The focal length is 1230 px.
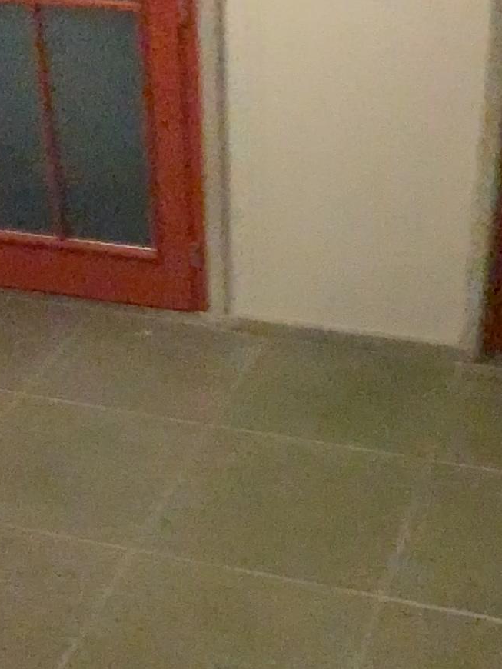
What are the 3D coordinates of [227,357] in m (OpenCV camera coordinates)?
(-0.08, 0.09, 4.42)

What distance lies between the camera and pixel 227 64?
4139mm

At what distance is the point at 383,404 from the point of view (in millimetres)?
4155

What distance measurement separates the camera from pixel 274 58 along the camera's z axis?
4082 mm

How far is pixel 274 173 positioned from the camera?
14.0ft

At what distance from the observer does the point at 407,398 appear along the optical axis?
418cm

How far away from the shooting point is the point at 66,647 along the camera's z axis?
3158 millimetres

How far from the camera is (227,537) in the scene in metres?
3.55

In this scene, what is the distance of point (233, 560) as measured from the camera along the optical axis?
3.46 metres

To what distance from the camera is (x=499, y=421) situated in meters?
4.05

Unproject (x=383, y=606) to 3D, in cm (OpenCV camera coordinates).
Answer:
(36, 74, 327)
